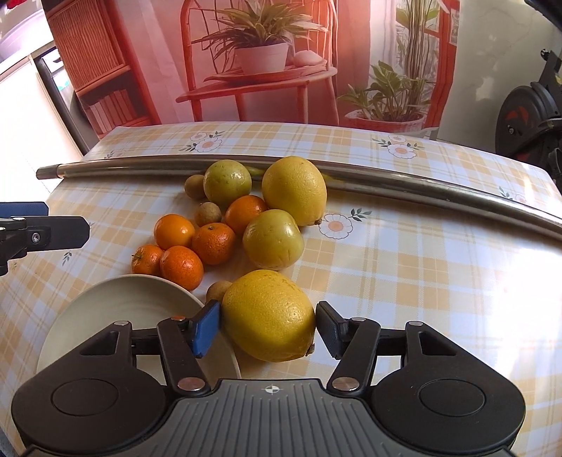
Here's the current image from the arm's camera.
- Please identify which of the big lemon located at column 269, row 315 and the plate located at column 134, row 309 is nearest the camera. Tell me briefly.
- The big lemon is closest.
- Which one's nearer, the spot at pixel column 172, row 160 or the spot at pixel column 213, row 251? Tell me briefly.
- Closer: the spot at pixel column 213, row 251
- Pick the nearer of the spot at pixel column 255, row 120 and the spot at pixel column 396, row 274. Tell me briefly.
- That would be the spot at pixel column 396, row 274.
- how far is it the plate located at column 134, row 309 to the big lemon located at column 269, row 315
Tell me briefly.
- Close to 13.6 centimeters.
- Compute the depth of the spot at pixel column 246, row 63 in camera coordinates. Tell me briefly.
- Looks like 56.6 centimeters.
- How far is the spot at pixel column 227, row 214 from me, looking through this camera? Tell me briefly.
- It's roughly 22.6 centimeters from the lens.
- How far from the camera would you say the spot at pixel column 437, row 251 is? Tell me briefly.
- Around 20.1 centimeters.
